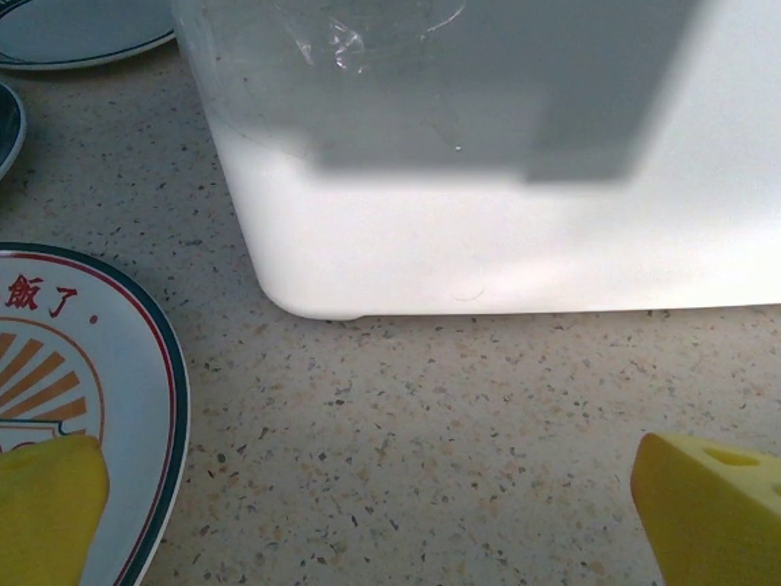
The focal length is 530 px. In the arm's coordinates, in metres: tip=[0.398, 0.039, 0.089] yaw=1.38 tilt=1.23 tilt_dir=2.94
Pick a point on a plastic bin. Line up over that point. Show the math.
Plastic bin: pixel (495, 233)
Spot straight below the gripper: (361, 580)
Gap right in the picture ≈ 0.042 m
Gap up in the picture ≈ 0.083 m
Picture right, in the arm's axes = (cos(yaw), sin(yaw)) = (cos(1.38), sin(1.38)) = (0.190, 0.982)
Picture up, in the arm's axes = (-sin(yaw), cos(yaw)) = (-0.982, 0.190)
Move = gap right × picture right + gap up × picture up = 0.042 × (0.190, 0.982) + 0.083 × (-0.982, 0.190) = (-0.074, 0.057) m
New position = tip + move = (0.398, 0.039) + (-0.074, 0.057) = (0.324, 0.096) m
Length of the move = √((-0.074)² + 0.057²) = 0.093 m
Lined up before moving (within 0.02 m)? 0.093 ≥ 0.02, so no
